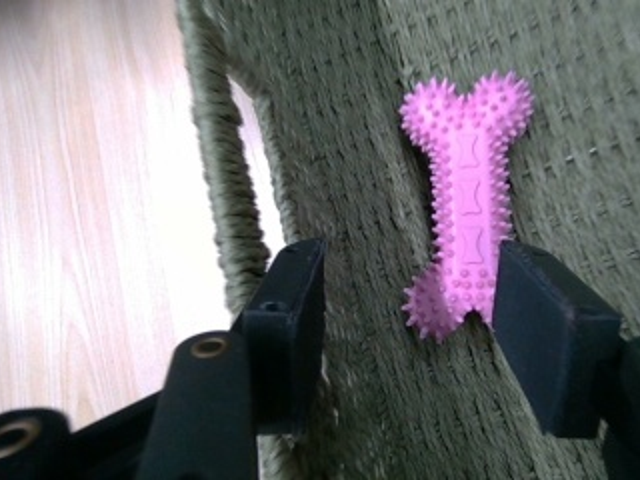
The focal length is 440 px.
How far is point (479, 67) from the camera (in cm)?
22.3
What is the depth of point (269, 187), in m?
0.244
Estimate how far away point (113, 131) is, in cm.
28.0
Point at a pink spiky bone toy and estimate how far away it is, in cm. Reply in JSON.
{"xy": [463, 129], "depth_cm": 18.9}
